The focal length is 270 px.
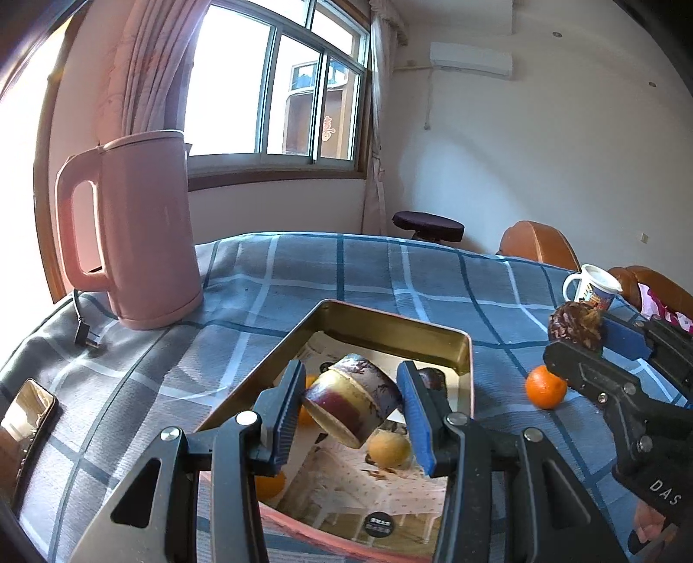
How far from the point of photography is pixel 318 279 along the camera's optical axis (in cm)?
37.5

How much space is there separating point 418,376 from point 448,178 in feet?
8.55

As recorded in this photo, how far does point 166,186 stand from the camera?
0.23 m

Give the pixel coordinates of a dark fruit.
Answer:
(432,377)

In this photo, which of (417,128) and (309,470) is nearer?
(309,470)

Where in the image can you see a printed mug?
[594,284]

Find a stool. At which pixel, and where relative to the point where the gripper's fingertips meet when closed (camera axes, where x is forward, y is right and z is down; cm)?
(429, 221), offset (193.5, 66.3, -67.0)

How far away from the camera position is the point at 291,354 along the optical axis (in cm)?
22.5

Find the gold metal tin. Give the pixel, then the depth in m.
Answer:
[392,331], 0.261 m

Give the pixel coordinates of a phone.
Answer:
[26, 412]

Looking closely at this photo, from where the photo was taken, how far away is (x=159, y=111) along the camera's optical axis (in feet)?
1.84

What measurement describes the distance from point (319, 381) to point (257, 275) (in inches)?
11.82

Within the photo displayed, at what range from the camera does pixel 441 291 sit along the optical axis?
0.39 m

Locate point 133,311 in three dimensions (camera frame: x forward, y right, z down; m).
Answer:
(0.242, -0.258, 0.015)

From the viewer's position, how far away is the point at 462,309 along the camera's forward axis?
36.0 cm

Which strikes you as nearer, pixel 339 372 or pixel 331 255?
pixel 339 372

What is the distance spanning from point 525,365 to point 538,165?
2.50 meters

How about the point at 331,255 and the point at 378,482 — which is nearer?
the point at 378,482

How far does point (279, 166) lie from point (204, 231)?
626 mm

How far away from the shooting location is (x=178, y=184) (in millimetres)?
246

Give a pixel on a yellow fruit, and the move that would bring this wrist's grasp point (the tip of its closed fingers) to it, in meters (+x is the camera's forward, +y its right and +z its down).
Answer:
(389,448), offset (0.019, 0.026, 0.061)

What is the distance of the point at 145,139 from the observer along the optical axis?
17.7 centimetres

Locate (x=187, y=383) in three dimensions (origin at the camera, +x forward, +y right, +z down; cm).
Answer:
(19.8, -14.5, 7.6)
